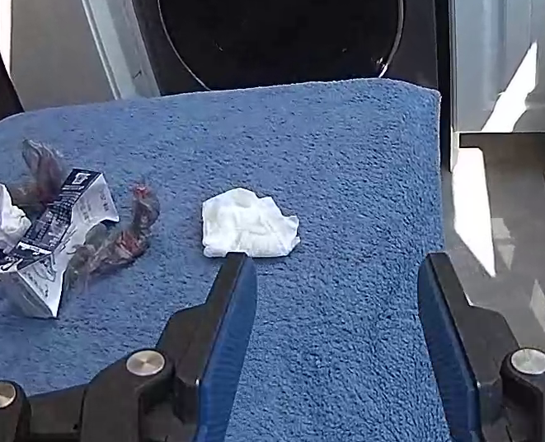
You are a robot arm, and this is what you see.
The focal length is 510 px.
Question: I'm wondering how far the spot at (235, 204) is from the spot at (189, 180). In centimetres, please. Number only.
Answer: 8.3

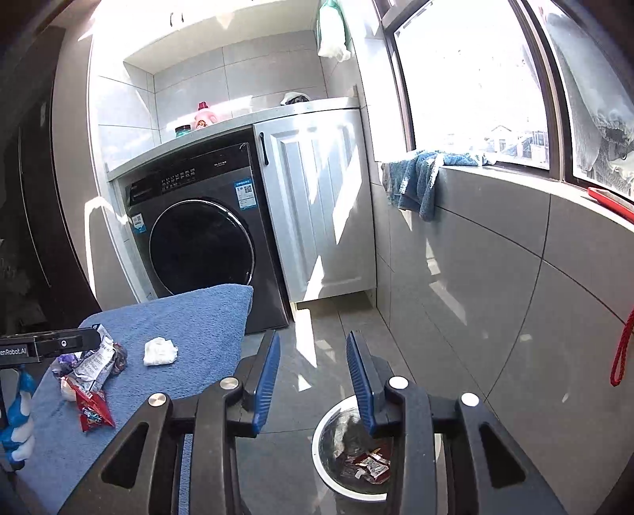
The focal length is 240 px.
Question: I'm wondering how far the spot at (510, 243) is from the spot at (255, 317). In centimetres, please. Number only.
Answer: 101.9

